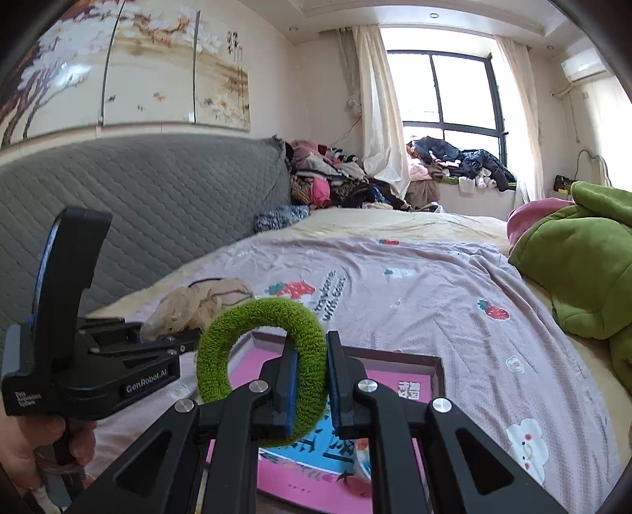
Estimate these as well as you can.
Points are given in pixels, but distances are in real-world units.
> How far would I have to move to get from point x=500, y=267 to point x=473, y=323 in a straight line?
Estimated: 27.3 cm.
> How far would I have to move to get from point x=298, y=184 to point x=409, y=127 in a straight line?
Estimated: 203.7 cm.
> How far would I have to move to get from point x=321, y=159 to point x=315, y=234 in a straight line?
Estimated: 109.1 cm.
> Point x=164, y=126 — depth?
89.2 cm or so.
